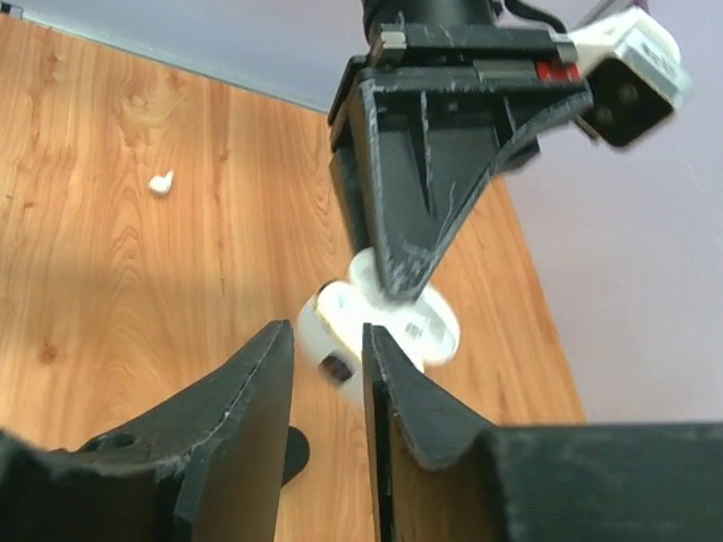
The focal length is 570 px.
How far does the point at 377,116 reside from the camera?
8.26 inches

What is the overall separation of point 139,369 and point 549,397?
1.534ft

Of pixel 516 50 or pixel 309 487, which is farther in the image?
pixel 309 487

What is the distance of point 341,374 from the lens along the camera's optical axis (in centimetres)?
22.0

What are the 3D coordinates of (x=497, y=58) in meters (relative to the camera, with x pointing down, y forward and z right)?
(-0.088, 0.234, 0.056)

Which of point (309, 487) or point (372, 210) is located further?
point (309, 487)

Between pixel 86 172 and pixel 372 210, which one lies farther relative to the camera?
pixel 86 172

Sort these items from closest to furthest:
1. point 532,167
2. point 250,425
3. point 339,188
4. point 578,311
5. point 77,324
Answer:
1. point 250,425
2. point 339,188
3. point 77,324
4. point 578,311
5. point 532,167

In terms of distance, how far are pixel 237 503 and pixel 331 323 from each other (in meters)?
0.133

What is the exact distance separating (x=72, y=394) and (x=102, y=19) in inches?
17.71

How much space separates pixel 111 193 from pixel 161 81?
0.166 metres

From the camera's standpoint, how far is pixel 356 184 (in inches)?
9.74

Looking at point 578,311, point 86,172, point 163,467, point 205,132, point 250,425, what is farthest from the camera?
point 578,311

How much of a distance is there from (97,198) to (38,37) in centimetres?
19.2

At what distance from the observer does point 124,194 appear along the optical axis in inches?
19.95

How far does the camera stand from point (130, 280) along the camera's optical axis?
1.540 ft

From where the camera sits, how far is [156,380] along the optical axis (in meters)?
0.440

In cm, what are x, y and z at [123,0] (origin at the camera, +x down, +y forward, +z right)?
(-30.2, 62.1, -26.6)

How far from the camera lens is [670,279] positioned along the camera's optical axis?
633 millimetres

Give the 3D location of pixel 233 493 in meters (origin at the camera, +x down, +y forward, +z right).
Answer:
(0.031, 0.079, -0.018)

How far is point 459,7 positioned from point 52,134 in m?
0.411

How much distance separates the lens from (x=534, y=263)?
79.8cm

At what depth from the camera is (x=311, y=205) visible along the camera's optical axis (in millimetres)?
627
